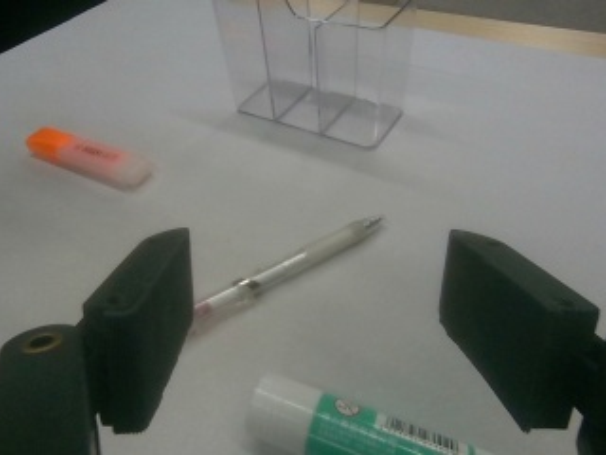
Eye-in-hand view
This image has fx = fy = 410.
Operator: Would you mind estimating how wide the highlighter at (91, 158) is? Tell me briefly.
Robot: Somewhere near 2.5 centimetres.
Operator: Order the glue stick at (303, 421) and the organizer at (317, 52) by distance to the camera: which is closest? Answer in a sentence.
Robot: The glue stick is in front.
Operator: Measure how far the highlighter at (91, 158) and the glue stick at (303, 421) are from each other. Tell me briefly.
Robot: 24.6 centimetres
Operator: Depth-wise, which is further back, the highlighter at (91, 158) or the translucent pen at (216, 306)? Answer in a sentence.
Robot: The highlighter is further away.
